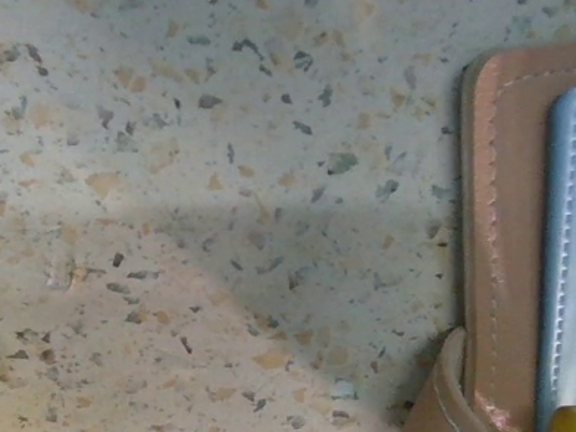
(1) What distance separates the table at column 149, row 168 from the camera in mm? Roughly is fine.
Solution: 80
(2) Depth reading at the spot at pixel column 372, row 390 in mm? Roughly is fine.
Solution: 96
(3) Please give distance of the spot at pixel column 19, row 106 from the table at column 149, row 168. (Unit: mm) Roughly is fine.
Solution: 19
